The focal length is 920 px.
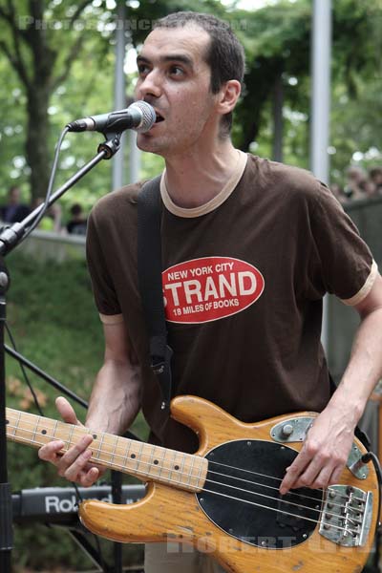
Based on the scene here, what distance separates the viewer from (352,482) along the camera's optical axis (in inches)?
124

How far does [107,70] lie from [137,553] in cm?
991

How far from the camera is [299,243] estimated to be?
3148 mm

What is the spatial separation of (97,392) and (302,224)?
3.35 ft

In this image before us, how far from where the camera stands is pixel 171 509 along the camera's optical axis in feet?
10.0

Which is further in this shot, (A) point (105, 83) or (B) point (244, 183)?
(A) point (105, 83)

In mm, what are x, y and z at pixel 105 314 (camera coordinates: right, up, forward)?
(-323, -107, 3482)

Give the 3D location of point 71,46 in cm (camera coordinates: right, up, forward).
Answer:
(-211, 423, 1622)

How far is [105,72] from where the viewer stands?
15594 mm

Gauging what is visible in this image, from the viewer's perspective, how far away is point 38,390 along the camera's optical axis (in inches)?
318

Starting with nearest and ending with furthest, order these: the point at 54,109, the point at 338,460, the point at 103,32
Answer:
the point at 338,460, the point at 103,32, the point at 54,109

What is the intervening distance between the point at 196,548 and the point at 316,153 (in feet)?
25.0

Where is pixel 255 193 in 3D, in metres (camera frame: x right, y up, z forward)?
(0.22, 0.32, 3.21)

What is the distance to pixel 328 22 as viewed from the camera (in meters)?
10.6

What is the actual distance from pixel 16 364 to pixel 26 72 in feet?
28.7

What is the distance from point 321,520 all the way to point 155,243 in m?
1.11

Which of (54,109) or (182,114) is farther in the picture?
(54,109)

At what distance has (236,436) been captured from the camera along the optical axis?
312cm

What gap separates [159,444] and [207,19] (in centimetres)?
154

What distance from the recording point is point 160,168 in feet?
59.4

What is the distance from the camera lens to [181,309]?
10.5 feet

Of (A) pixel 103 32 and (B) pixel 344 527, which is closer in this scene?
(B) pixel 344 527

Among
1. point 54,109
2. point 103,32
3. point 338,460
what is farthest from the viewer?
point 54,109
